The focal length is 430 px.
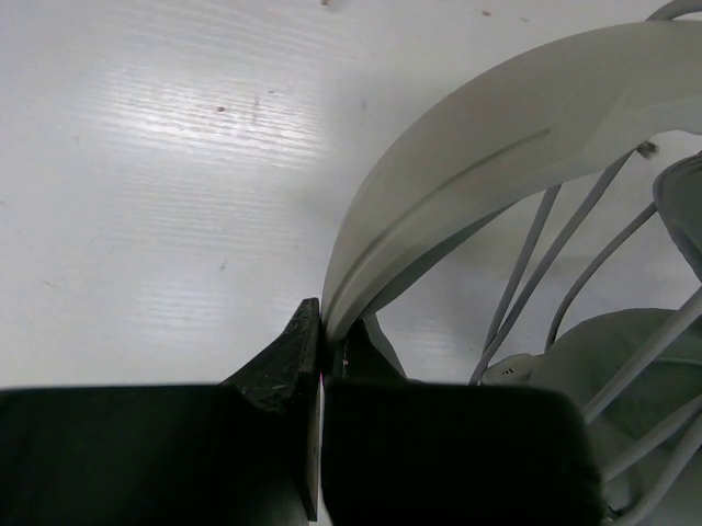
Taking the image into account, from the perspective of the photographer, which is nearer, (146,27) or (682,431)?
(682,431)

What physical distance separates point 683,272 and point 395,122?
0.227 m

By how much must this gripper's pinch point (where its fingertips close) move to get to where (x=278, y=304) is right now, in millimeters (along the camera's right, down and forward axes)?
(-44, 9, 145)

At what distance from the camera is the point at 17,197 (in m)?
0.268

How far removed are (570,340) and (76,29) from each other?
0.313m

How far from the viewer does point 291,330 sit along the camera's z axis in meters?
0.113

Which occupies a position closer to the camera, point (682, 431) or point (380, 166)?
point (380, 166)

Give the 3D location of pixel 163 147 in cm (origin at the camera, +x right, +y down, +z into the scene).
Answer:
(-11.4, -7.3, 26.2)

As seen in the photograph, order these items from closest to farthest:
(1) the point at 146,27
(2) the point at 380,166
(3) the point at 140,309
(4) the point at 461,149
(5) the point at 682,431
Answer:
(4) the point at 461,149, (2) the point at 380,166, (5) the point at 682,431, (1) the point at 146,27, (3) the point at 140,309

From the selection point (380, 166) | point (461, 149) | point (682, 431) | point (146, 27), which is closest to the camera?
point (461, 149)

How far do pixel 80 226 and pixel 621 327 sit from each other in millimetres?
314

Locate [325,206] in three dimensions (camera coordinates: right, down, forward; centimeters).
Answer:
(-1.7, -3.9, 27.6)

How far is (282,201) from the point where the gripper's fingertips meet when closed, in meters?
0.143

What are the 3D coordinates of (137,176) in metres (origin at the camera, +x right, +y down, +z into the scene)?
(-0.133, -0.056, 0.266)

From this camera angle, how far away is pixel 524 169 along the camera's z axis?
0.267 feet

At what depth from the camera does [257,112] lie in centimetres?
25.8

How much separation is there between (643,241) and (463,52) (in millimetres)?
176

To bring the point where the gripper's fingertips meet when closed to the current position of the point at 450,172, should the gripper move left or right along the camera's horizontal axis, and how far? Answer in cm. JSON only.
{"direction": "right", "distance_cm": 2.7}

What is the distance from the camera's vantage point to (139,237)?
278mm

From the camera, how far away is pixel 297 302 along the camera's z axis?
11.61 inches

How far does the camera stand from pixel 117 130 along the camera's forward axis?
25.8 cm

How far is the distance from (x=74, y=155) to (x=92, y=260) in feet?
0.221

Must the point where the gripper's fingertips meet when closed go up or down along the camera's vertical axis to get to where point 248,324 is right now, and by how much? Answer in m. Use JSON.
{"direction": "down", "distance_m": 0.024}

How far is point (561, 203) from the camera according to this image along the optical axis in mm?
280

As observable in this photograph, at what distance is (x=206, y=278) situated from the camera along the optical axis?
28.8cm

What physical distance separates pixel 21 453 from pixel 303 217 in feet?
0.823

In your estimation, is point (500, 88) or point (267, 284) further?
point (267, 284)
